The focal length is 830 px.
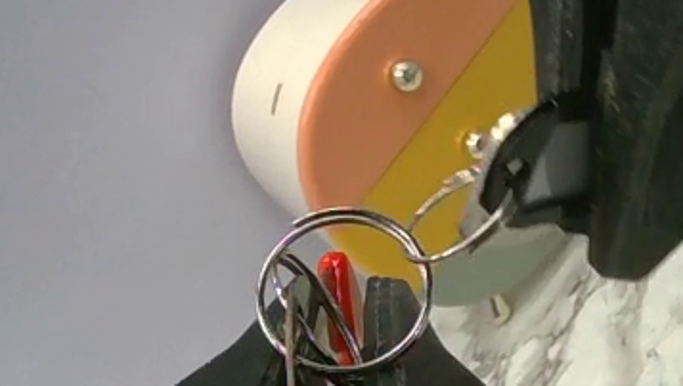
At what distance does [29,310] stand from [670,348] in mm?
461

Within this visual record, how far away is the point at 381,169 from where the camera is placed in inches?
21.56

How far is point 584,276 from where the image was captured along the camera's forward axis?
608mm

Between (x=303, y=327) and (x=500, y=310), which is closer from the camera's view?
(x=303, y=327)

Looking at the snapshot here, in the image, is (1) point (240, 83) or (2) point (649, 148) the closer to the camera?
(2) point (649, 148)

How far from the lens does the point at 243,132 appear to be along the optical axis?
2.132 feet

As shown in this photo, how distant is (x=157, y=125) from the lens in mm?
669

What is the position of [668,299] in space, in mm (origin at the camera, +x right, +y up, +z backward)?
(218, -71, -541)

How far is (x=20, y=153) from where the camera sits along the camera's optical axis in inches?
24.24

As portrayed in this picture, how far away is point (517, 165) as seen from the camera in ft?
0.368

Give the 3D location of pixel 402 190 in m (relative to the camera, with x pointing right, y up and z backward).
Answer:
(0.042, 0.002, -0.557)

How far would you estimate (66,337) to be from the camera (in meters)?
0.654

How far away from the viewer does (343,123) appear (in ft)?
1.741

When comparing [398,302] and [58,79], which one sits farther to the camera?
[58,79]

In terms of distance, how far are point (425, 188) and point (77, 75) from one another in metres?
0.276

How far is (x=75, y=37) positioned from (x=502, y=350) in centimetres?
39.6

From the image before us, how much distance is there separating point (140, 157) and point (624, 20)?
0.603 metres

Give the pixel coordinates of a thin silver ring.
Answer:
(343, 283)
